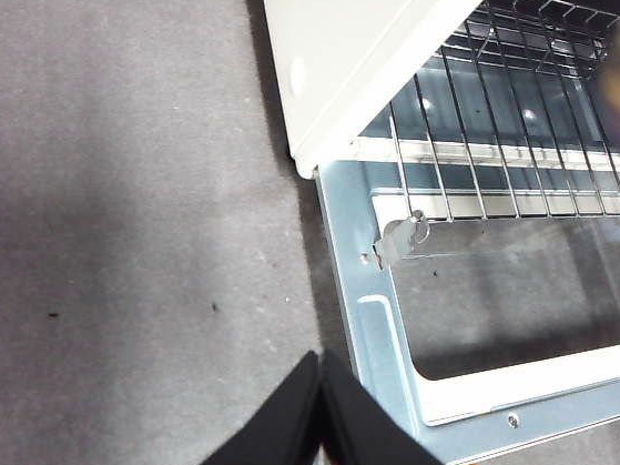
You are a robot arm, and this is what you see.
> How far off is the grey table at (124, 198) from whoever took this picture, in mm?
269
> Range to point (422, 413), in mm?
243
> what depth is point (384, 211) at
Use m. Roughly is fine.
0.29
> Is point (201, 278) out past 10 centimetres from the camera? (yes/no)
yes
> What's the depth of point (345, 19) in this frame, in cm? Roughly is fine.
22
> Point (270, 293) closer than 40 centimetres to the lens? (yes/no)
yes
